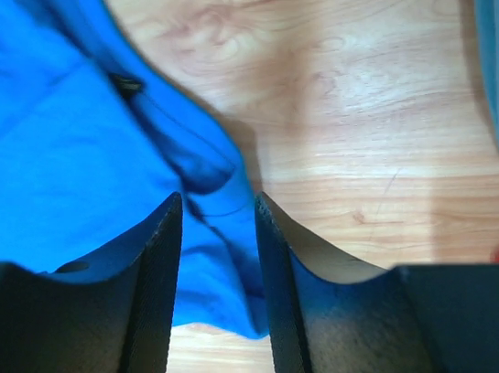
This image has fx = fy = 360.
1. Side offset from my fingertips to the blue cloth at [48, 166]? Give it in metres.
0.099 m to the left
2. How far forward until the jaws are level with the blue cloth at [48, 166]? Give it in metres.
approx. 0.046 m
